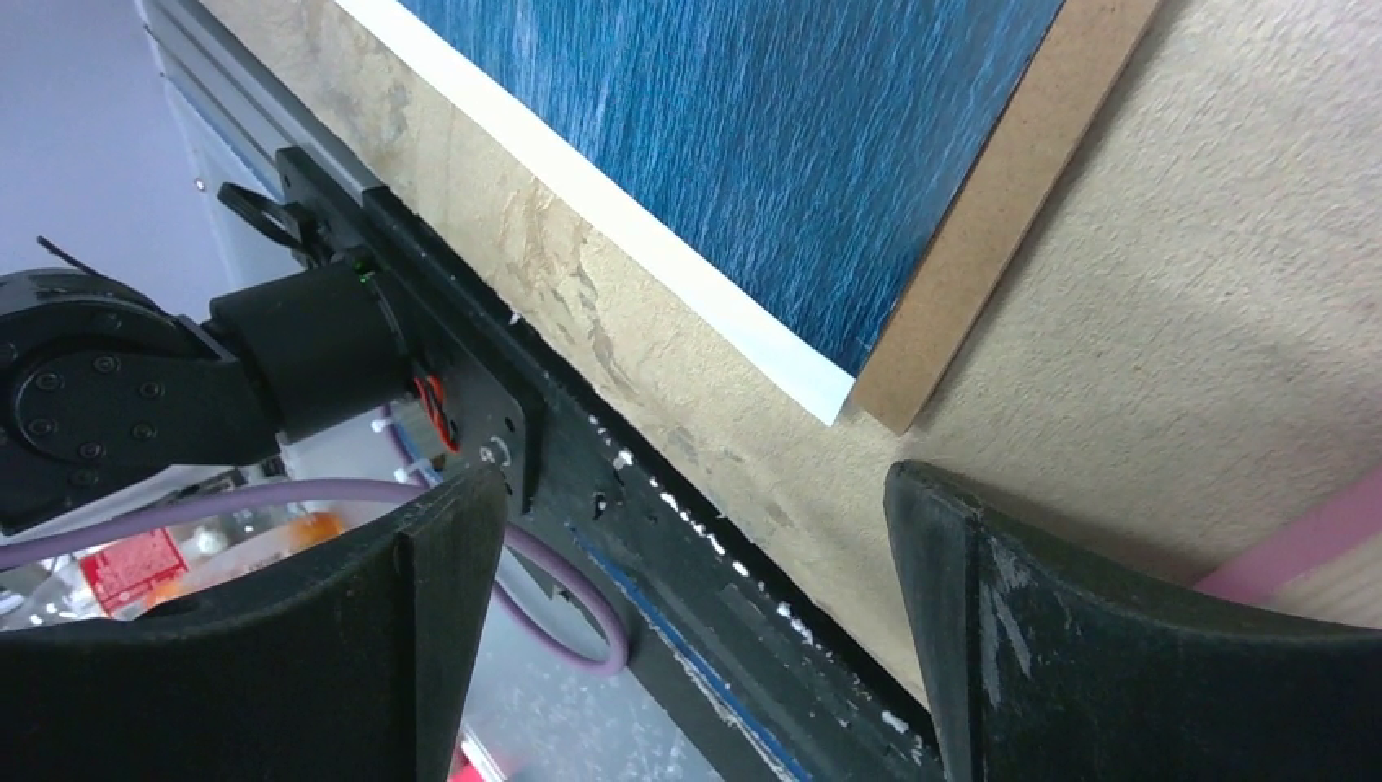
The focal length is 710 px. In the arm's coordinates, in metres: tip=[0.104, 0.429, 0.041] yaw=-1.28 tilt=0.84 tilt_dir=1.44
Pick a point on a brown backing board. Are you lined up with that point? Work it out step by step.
Brown backing board: pixel (986, 227)
Where the gripper would land if it went straight down: (791, 416)
Gap right in the picture ≈ 0.037 m
Gap up in the picture ≈ 0.057 m
Picture right, in the arm's axes = (cos(yaw), sin(yaw)) = (cos(-1.28), sin(-1.28)) = (0.287, -0.958)
Picture up, in the arm's axes = (-sin(yaw), cos(yaw)) = (0.958, 0.287)
Move = gap right * picture right + gap up * picture up = 0.037 * (0.287, -0.958) + 0.057 * (0.958, 0.287) = (0.065, -0.019) m
Target = tip + move = (0.104, 0.429) + (0.065, -0.019) = (0.169, 0.410) m
Distance to move = sqrt(0.065^2 + (-0.019)^2) = 0.068 m
Lined up (within 0.02 m)? 0.068 >= 0.02, so no
